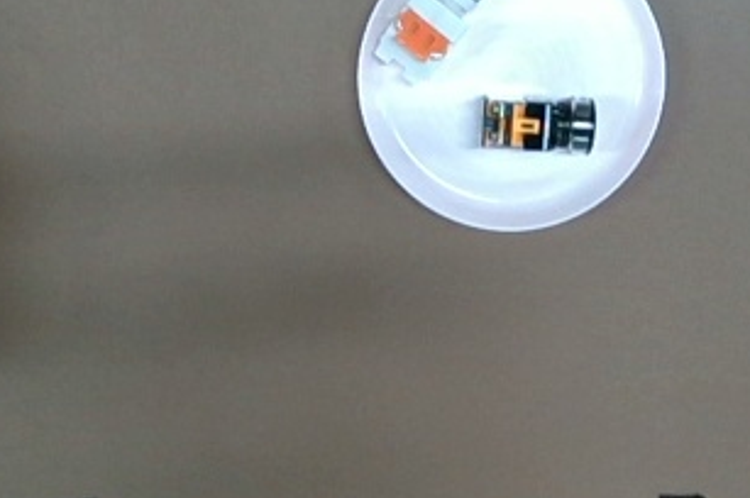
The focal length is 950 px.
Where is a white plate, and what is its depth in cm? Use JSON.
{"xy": [563, 28], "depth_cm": 57.5}
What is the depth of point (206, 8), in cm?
58.6
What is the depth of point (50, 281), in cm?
61.7
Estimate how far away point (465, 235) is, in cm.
60.1
